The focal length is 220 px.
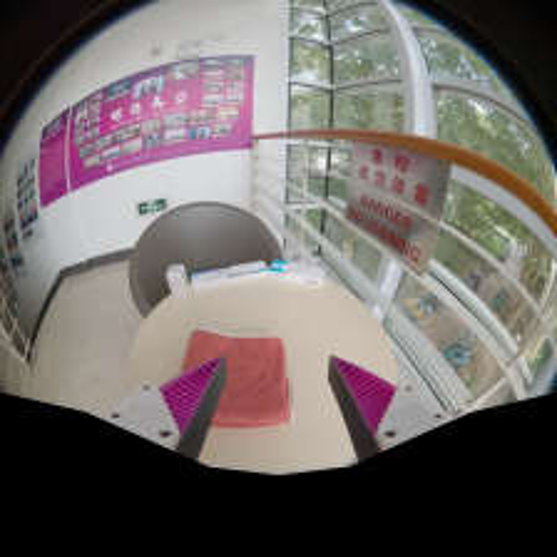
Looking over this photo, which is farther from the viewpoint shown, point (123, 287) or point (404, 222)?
point (123, 287)

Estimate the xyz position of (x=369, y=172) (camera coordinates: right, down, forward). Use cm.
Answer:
(28.8, -33.4, 59.4)

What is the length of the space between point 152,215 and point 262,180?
4.133ft

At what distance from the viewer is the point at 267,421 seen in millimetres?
277

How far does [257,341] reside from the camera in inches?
15.76

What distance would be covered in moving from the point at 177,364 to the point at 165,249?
821mm

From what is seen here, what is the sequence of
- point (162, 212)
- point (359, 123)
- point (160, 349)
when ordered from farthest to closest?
point (162, 212)
point (359, 123)
point (160, 349)

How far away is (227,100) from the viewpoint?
1.564 meters

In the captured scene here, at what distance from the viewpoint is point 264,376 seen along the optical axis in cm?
34.1

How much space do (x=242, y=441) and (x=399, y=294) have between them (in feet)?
6.229

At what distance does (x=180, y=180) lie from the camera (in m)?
1.914

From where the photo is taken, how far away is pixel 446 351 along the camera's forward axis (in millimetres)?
1251

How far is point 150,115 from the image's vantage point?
1.362 meters

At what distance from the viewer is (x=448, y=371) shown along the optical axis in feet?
1.325

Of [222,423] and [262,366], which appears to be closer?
[222,423]

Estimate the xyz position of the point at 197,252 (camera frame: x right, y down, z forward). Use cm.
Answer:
(-44.3, -13.9, 113.0)

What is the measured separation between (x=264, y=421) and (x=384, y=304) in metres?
0.552

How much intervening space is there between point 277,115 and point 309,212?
1377 mm

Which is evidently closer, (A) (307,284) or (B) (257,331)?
(B) (257,331)

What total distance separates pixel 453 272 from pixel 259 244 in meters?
1.418

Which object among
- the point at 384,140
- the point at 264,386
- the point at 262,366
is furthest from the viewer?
the point at 384,140

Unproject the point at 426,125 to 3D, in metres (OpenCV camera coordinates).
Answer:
(1.009, -1.040, 0.913)

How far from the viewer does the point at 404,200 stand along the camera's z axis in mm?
495
